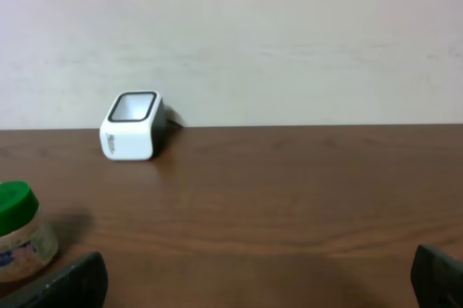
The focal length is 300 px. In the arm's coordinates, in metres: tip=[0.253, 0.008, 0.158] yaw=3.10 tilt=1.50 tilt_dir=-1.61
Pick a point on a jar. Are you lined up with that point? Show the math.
Jar: pixel (8, 239)
Spot straight below the gripper: below the picture
Error right in the picture: about -0.236 m
Error up in the picture: about 0.142 m
Picture right, in the arm's axes = (cos(yaw), sin(yaw)) = (cos(3.10), sin(3.10)) = (-0.999, 0.042)
Picture up, in the arm's axes = (-sin(yaw), cos(yaw)) = (-0.042, -0.999)
Move = error right * picture right + error up * picture up = -0.236 * (-0.999, 0.042) + 0.142 * (-0.042, -0.999) = (0.230, -0.152) m
New position = tip + move = (0.253, 0.008) + (0.230, -0.152) = (0.483, -0.144) m
Distance to move = sqrt(0.230^2 + (-0.152)^2) = 0.276 m
Lined up (within 0.02 m)? 0.276 >= 0.02, so no
